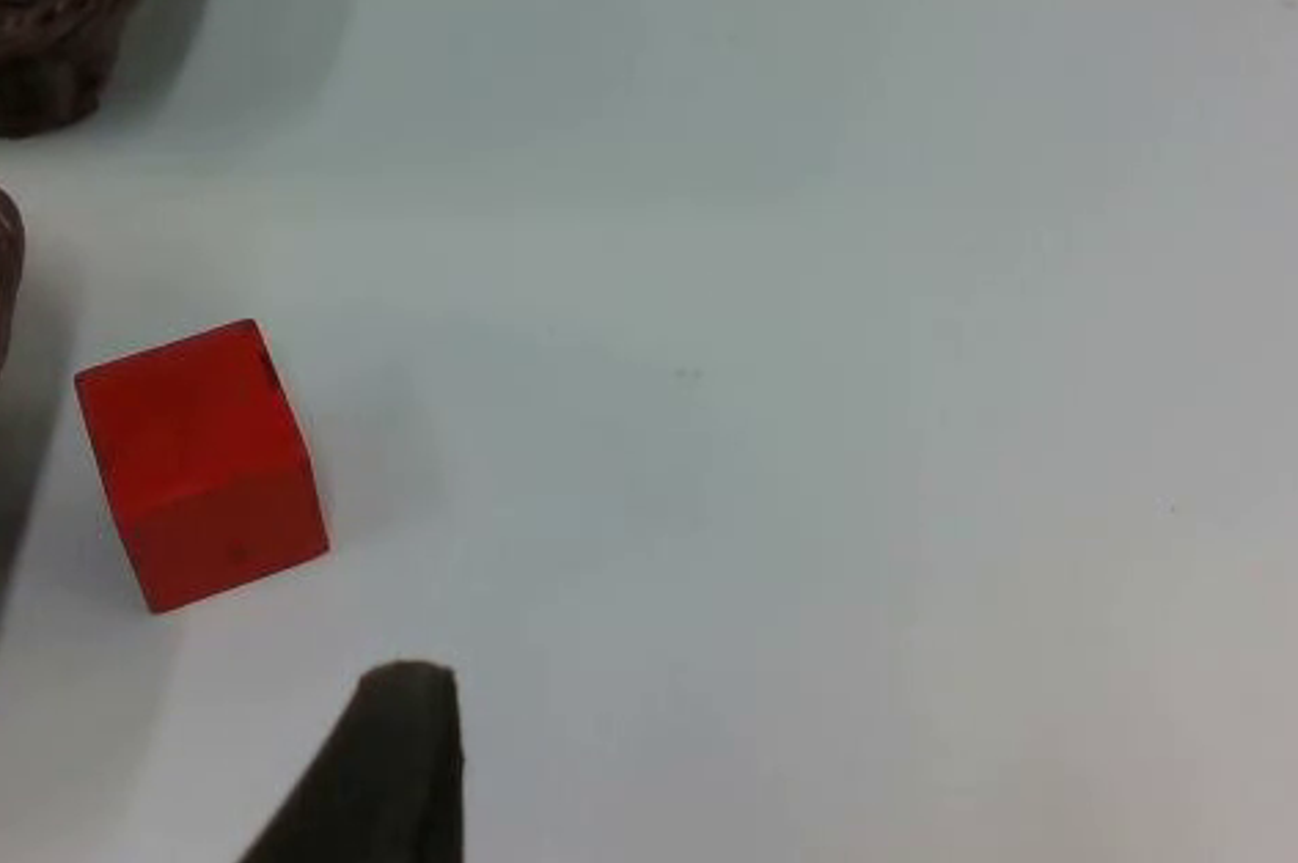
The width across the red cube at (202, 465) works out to five centimetres.
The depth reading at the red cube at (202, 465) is forty-one centimetres.
